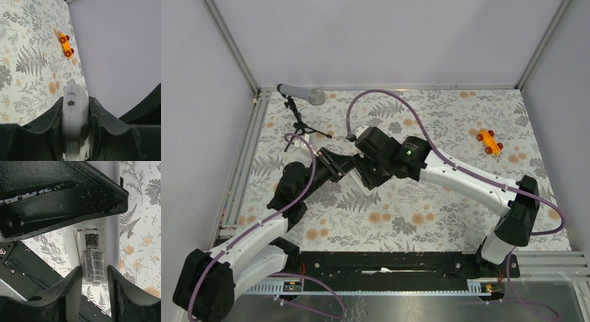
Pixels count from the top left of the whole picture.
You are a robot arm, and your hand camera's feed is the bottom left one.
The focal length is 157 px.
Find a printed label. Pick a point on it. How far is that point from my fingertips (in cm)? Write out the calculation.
Where the fingertips would meet: pixel (94, 269), depth ≈ 14.9 cm
Printed label: pixel (92, 252), depth ≈ 13.6 cm
Forward = object depth - fingertip depth = 13.6 - 14.9 = -1.3 cm
Right of the fingertips ≈ -0.2 cm
Down from the fingertips ≈ -1.6 cm
Total distance = √(forward² + right² + down²) = √((-1.3)² + (-0.2)² + (-1.6)²) = 2.1 cm
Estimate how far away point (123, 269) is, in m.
0.347
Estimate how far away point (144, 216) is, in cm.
31.2
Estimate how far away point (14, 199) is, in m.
0.084
